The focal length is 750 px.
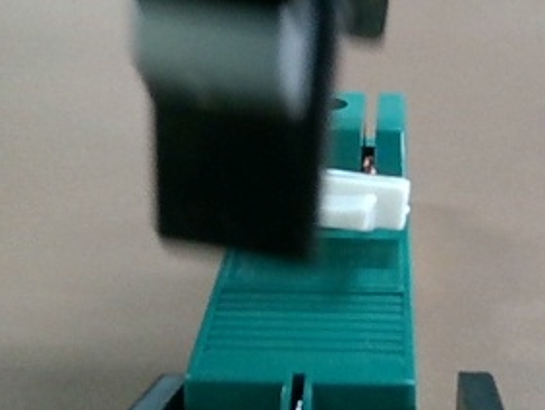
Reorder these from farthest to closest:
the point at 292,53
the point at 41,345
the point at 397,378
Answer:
the point at 41,345, the point at 397,378, the point at 292,53

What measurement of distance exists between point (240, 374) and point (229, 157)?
0.159 ft

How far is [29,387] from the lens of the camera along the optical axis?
0.611 ft

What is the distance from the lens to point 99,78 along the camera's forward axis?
373 mm

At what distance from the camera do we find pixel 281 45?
10.0 cm

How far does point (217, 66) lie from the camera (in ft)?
0.343

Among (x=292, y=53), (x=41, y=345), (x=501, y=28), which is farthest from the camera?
(x=501, y=28)

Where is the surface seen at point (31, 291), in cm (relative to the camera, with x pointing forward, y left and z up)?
(22.1, 6.6, -2.3)

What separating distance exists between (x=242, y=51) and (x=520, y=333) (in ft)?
0.406

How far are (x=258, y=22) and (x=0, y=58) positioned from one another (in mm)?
333

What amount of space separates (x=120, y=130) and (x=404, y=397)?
0.207 m

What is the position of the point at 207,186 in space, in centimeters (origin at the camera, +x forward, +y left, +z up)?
(11.7, 0.9, 0.3)

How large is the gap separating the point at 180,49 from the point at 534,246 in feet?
0.512

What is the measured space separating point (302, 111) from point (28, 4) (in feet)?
1.436

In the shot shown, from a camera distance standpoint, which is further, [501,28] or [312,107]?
[501,28]

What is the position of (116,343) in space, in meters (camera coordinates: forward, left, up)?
(0.198, 0.038, -0.034)

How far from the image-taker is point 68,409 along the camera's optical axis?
17.9 centimetres

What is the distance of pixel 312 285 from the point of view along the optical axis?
0.162 metres

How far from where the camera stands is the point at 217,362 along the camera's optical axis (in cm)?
14.6

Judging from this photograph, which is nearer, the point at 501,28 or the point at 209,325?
the point at 209,325

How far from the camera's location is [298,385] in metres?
0.143

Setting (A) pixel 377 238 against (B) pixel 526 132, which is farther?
(B) pixel 526 132

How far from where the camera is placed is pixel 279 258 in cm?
12.0
